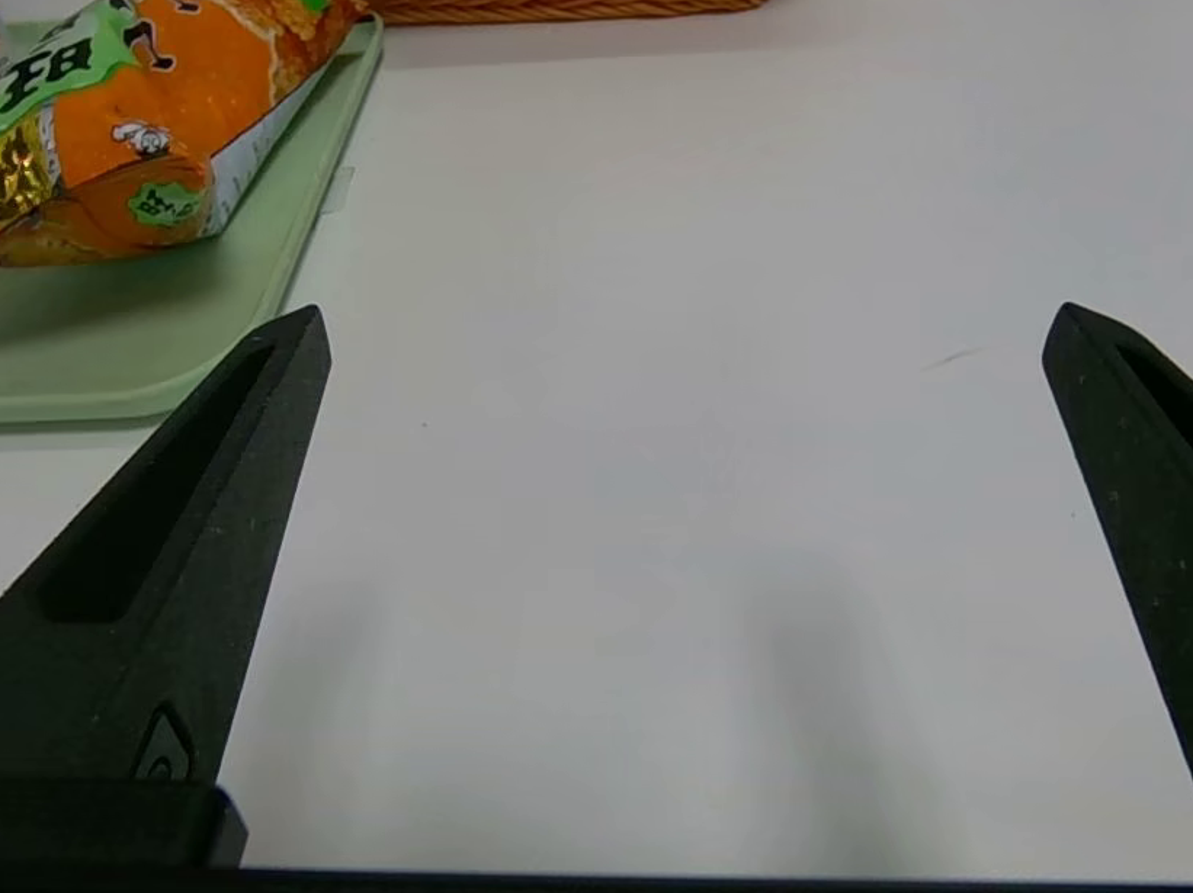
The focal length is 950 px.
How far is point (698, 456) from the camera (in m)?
0.237
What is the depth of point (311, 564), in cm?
22.0
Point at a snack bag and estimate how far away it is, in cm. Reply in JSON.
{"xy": [102, 132], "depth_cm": 26.6}
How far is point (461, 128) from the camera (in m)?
0.365
